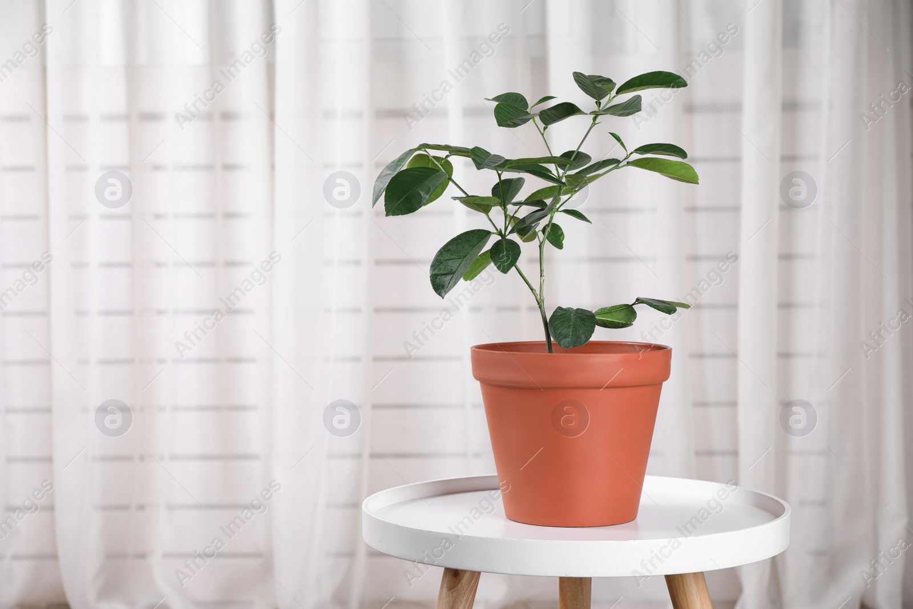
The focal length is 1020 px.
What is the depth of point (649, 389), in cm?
91.2
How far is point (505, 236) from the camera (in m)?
0.886
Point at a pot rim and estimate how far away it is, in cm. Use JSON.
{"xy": [570, 351], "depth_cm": 100.7}
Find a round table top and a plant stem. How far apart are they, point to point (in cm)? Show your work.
Round table top: pixel (577, 552), depth ≈ 80.9 cm
Plant stem: pixel (538, 303), depth ≈ 91.0 cm
Difference in the image plane ≈ 20.0 cm
Depth difference = 91.0 − 80.9 = 10.1 cm
Straight-line distance = √(difference in the image plane² + depth difference²) = √(20.0² + 10.1²) = 22.4 cm
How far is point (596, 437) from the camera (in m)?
0.885
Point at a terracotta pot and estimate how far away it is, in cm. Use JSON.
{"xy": [570, 426], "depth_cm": 88.4}
